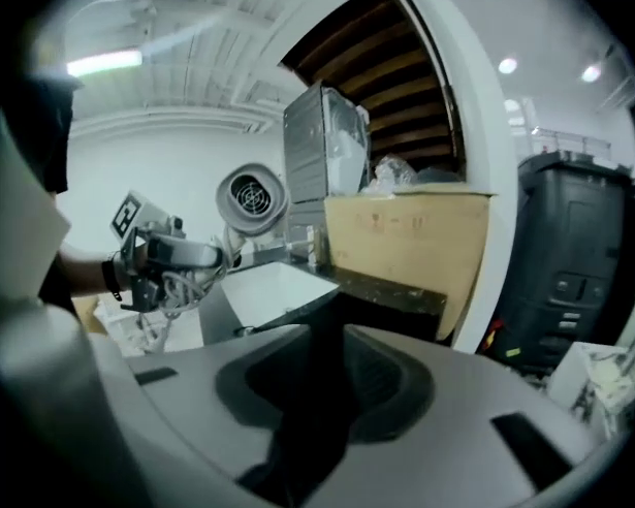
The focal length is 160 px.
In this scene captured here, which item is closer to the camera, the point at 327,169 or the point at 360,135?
the point at 327,169

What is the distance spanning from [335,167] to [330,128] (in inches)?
10.88

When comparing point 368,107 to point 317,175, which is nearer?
point 317,175

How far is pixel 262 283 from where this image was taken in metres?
0.648

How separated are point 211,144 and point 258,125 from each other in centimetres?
78.8

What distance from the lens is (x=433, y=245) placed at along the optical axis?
336mm

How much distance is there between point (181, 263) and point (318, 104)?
1176 millimetres

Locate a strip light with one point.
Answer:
(104, 60)

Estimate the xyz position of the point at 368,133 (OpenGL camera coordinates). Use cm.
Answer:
(42.1, 101.8, -106.6)

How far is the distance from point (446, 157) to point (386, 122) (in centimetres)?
88.5

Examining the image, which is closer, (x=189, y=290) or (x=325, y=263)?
(x=189, y=290)

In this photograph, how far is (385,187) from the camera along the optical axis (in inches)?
19.21

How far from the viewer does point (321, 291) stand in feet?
1.617

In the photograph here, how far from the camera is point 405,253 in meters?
0.401

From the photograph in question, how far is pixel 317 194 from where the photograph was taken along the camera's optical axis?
987mm

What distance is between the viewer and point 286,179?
118.6 centimetres

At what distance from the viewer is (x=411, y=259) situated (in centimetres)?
39.4

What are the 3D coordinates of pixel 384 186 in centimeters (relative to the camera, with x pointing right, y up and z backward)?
(23.7, 24.0, -49.4)
